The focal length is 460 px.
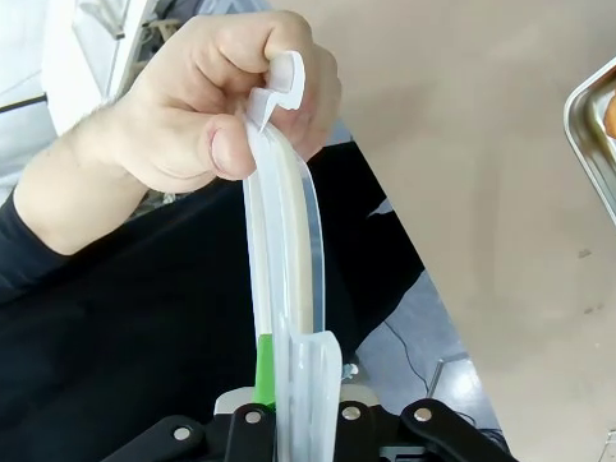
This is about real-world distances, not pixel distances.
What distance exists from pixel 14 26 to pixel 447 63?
74.73 inches

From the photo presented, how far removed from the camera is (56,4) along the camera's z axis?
3.762 feet

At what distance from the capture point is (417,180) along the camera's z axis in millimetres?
485

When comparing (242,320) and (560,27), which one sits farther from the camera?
(242,320)

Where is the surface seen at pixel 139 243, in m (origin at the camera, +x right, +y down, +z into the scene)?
(-0.195, 0.014, 0.514)

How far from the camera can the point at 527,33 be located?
338 mm

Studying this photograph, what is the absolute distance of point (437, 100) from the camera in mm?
430

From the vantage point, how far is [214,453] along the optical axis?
96 mm

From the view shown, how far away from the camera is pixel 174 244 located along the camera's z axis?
531mm

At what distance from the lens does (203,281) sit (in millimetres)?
536

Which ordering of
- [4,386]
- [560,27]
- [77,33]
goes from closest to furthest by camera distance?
[560,27]
[4,386]
[77,33]

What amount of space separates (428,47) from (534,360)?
34.0 cm

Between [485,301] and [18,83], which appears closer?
[485,301]

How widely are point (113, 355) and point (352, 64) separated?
41.4 centimetres

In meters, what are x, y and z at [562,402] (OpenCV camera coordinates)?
(0.282, 0.186, 0.431)

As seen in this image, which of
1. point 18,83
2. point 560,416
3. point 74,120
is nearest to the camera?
point 560,416

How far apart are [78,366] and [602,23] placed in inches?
23.31

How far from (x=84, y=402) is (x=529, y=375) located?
48.5 cm

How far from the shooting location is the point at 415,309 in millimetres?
1712

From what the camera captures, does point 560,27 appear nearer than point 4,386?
Yes

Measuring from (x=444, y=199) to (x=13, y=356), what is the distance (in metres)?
0.49

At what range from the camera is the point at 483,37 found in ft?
1.21

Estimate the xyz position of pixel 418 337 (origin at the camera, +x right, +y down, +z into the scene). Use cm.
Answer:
(43.7, 41.6, 175.1)
